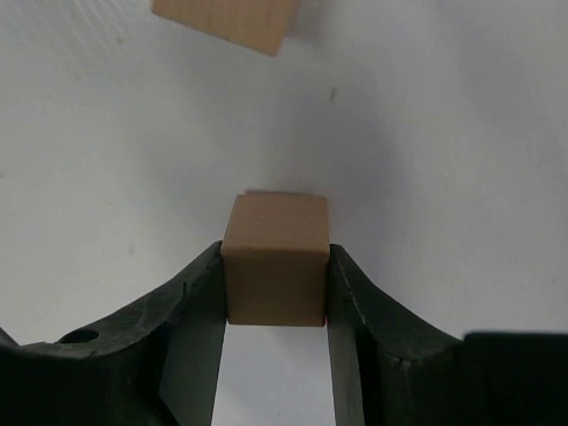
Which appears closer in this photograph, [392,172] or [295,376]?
[392,172]

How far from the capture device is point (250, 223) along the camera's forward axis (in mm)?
137

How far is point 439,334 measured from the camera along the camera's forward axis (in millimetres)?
79

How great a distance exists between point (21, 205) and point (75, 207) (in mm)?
20

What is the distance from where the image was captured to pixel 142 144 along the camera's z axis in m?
0.15

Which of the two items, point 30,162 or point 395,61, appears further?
point 30,162

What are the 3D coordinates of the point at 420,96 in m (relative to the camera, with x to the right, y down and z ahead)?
(0.040, -0.034, 0.133)

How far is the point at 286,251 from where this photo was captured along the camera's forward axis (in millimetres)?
127

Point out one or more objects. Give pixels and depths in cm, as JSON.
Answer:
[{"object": "light tan cube", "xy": [275, 257], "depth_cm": 12.8}, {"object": "worktop", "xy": [471, 152], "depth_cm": 14.1}]

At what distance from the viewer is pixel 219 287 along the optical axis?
12.8 cm

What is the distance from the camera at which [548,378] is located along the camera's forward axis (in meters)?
0.03

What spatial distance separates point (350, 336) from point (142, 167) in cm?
9.9

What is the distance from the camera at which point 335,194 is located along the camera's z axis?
0.498 feet

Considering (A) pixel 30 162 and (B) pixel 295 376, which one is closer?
(A) pixel 30 162

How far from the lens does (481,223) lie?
15.4 centimetres

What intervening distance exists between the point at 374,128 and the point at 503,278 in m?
0.08

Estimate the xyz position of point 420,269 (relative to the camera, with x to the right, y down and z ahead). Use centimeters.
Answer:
(4.9, 2.0, 16.5)

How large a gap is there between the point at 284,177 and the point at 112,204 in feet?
0.20
